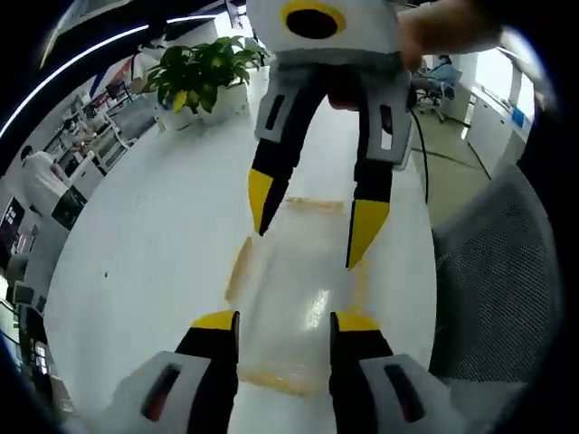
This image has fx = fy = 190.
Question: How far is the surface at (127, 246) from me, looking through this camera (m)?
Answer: Its depth is about 0.307 meters.

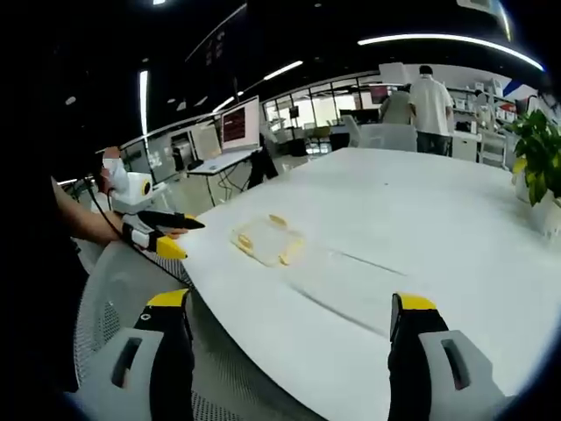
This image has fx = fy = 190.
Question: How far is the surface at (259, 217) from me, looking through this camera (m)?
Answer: Its depth is about 0.522 meters.

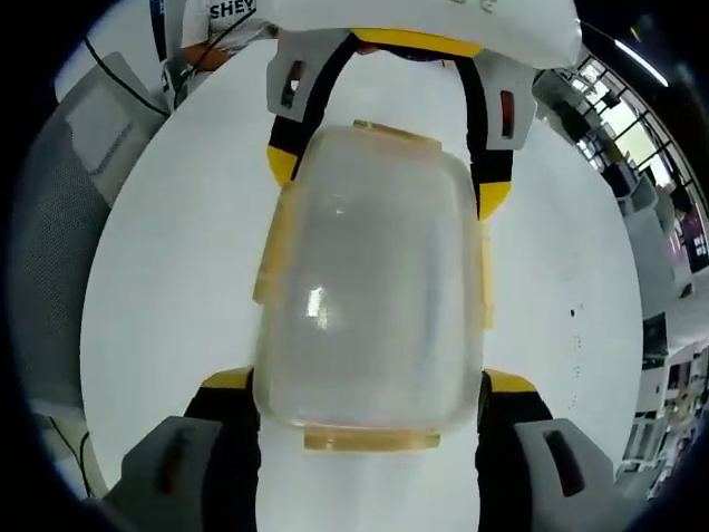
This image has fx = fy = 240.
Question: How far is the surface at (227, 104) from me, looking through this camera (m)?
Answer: Its depth is about 0.217 meters.

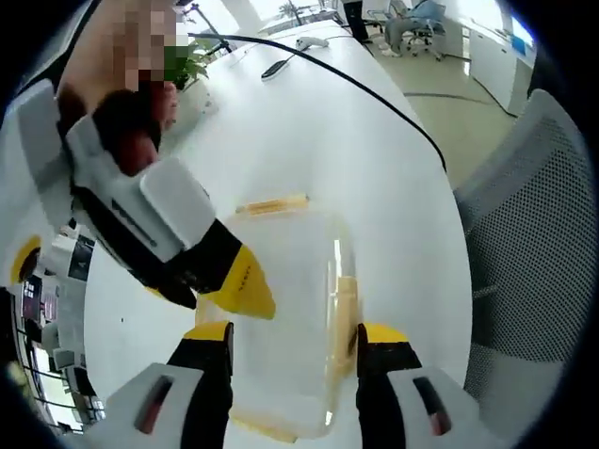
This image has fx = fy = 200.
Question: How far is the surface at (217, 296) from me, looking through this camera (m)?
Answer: Its depth is about 0.079 meters.

